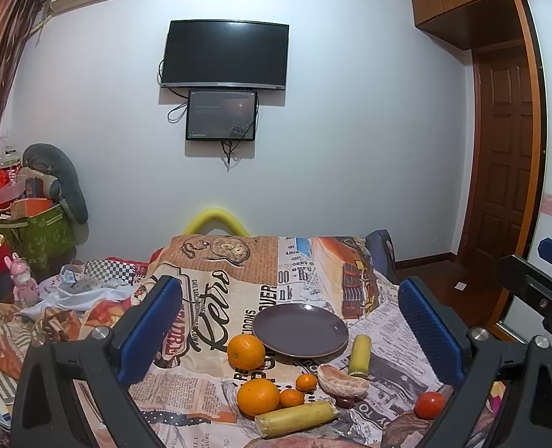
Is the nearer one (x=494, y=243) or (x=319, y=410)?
(x=319, y=410)

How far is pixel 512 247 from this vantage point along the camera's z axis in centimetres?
137.5

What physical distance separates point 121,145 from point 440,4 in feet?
7.764

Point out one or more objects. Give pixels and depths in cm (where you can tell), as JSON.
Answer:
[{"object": "newspaper-print cloth", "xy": [222, 290], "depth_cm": 61.5}, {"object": "TV", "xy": [225, 54], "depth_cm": 122.2}, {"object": "empty dark purple plate", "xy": [300, 329], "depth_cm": 51.8}, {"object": "wooden door", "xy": [501, 158], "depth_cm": 142.5}, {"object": "tomato", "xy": [430, 405], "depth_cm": 26.8}, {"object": "green box", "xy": [36, 234]}]

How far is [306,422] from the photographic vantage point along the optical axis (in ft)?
0.892

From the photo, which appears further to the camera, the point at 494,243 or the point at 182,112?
the point at 494,243

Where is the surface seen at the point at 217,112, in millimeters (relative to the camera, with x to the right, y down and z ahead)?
(-332, -607, 1313)

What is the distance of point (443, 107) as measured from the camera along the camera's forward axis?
5.374 feet

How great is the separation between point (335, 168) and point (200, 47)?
1.130m

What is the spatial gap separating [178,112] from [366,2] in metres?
1.549

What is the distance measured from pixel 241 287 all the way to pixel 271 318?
0.507ft

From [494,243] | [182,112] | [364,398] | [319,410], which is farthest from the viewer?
[494,243]

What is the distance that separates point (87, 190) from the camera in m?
1.337

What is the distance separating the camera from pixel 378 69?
146.4 centimetres

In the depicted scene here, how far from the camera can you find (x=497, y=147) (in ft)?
4.747

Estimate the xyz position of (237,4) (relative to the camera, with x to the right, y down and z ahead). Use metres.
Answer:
(-0.267, -1.361, 1.178)

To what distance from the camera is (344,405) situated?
315mm

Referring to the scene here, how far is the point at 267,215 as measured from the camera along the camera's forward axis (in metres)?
1.624
